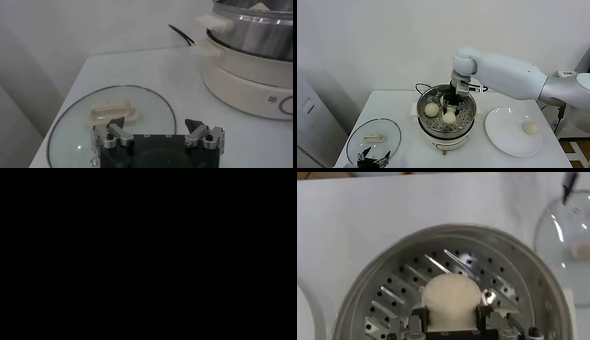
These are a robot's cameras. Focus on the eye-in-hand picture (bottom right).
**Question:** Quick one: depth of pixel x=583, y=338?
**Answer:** About 0.541m

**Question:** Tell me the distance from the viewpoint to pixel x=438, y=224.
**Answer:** About 0.472m

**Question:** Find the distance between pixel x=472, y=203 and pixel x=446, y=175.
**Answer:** About 0.082m

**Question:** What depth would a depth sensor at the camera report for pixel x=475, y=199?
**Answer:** About 0.492m

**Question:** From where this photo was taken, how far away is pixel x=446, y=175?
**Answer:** About 0.476m

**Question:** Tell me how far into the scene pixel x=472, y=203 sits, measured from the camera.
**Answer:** About 0.490m

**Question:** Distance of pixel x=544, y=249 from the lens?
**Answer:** About 0.515m

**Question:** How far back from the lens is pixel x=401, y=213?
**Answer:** About 0.455m

